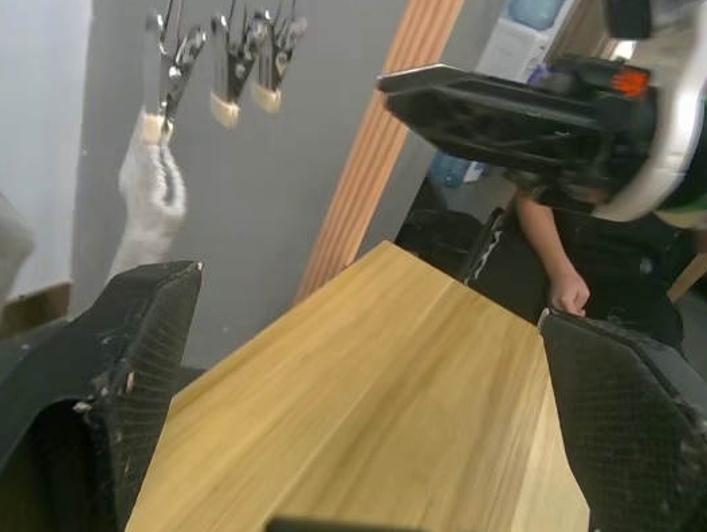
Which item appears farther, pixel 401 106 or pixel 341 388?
pixel 341 388

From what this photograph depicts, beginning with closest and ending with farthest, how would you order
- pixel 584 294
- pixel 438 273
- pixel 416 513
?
pixel 416 513
pixel 438 273
pixel 584 294

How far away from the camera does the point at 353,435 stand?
0.382m

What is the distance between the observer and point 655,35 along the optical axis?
194 millimetres

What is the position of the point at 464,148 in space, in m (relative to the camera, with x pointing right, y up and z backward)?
(0.041, 0.044, -0.200)

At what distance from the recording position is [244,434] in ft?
1.184

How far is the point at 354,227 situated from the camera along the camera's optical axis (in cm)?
54.5

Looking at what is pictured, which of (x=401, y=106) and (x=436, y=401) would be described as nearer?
(x=401, y=106)

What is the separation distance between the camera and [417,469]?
0.370 meters

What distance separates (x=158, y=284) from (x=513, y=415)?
41.1 centimetres

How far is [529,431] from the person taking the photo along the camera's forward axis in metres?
0.425

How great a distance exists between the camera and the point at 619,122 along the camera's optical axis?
0.189m

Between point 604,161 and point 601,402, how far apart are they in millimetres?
140

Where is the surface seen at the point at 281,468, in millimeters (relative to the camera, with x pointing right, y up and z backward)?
(-48, -133, -344)

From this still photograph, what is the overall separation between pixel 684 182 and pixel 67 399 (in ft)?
0.745

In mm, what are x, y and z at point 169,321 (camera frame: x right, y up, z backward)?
(-29, -9, -82)

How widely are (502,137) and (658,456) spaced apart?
143 mm

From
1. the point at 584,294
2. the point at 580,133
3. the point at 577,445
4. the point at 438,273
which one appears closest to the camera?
the point at 577,445

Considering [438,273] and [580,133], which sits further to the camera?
[438,273]

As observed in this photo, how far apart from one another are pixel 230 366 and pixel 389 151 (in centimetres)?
24.4

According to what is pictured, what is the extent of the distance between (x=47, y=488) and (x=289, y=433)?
326mm

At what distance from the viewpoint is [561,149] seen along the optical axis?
19.6 centimetres

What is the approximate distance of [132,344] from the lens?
0.066 m
